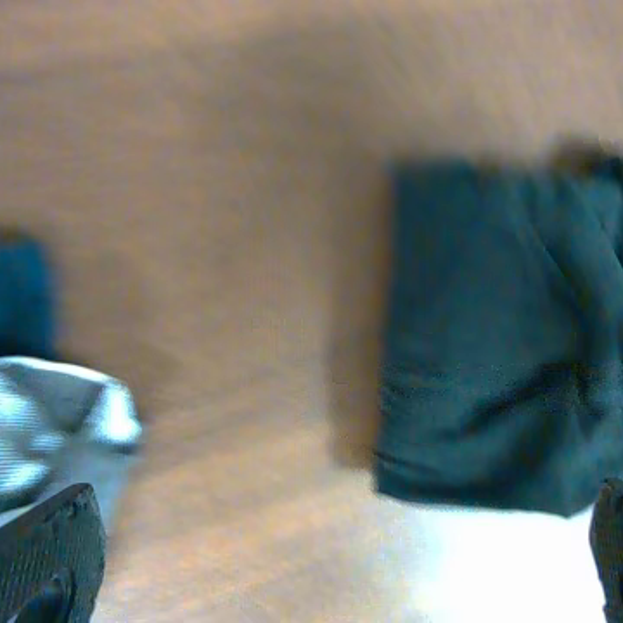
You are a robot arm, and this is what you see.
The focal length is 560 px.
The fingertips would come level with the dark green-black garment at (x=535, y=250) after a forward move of 13 inches.
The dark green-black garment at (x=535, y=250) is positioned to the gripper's right.
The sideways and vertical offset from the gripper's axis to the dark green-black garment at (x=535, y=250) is 5 inches right and 3 inches down.
